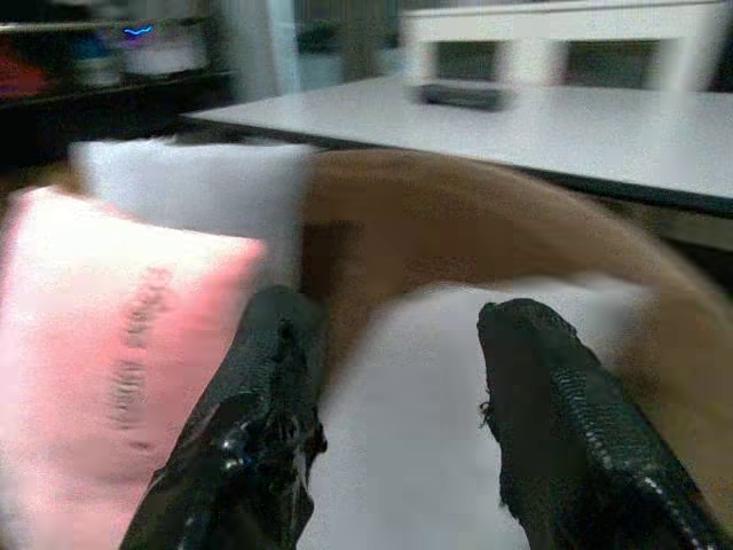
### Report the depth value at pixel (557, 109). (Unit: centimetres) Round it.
Roughly 83 cm.

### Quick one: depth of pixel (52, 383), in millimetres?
Roughly 380 mm.

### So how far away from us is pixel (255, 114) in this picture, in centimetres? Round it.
Roughly 95 cm.

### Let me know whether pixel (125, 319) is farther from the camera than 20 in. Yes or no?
No.

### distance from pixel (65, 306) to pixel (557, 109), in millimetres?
Roughly 810 mm.

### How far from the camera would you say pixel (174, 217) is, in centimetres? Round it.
Roughly 49 cm.

